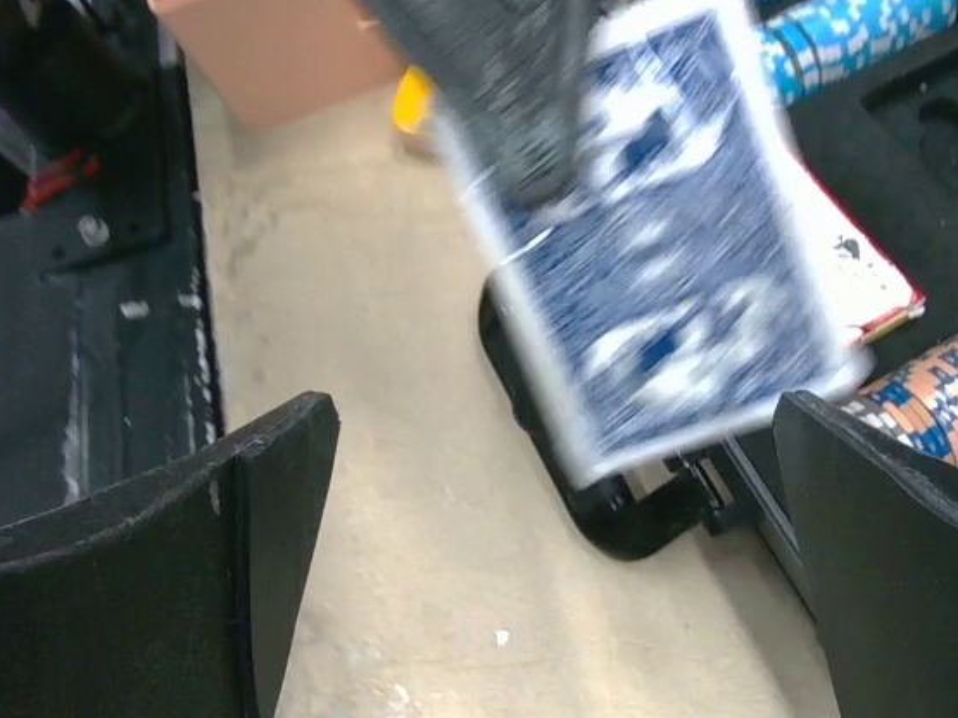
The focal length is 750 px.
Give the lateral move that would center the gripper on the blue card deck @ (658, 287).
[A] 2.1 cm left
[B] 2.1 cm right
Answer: [B]
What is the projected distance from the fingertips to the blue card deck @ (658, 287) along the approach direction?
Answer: 2.2 cm
